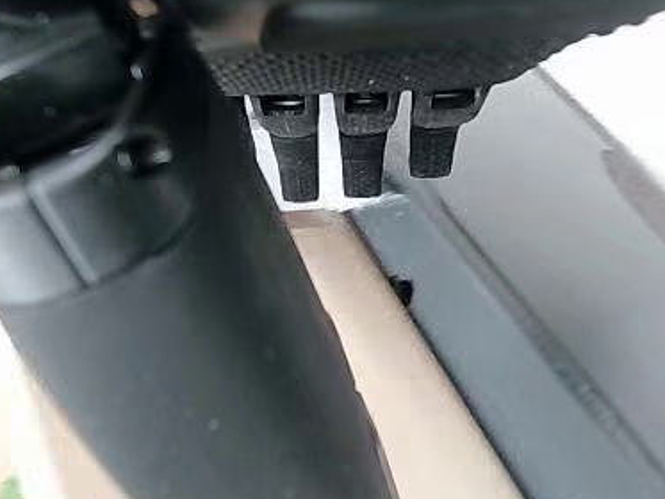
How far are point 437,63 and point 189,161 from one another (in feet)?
0.13

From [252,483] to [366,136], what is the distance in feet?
0.33

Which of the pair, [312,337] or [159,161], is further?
[312,337]

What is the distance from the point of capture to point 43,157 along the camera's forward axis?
0.06 meters

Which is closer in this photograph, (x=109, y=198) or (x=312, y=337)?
(x=109, y=198)

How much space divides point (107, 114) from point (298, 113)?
6.6 cm

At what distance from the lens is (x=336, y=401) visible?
0.09 m

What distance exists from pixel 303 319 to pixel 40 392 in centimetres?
10.5

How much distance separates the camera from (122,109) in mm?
55

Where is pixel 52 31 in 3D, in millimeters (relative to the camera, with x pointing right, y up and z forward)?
(-28, 22, 52)

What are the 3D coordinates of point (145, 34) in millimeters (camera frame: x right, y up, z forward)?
(-20, 23, 57)

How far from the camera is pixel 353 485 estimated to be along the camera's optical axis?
3.56 inches

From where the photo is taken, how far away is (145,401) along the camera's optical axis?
0.216ft

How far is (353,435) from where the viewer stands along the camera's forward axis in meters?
0.09

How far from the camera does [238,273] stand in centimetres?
6.7

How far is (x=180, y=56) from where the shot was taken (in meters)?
0.06

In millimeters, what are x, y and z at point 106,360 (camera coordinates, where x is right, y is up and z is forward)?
(-27, -13, 62)

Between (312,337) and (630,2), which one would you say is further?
(312,337)

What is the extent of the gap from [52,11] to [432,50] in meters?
0.04

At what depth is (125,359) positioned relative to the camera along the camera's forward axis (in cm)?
6.3

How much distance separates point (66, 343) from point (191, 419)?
19 mm
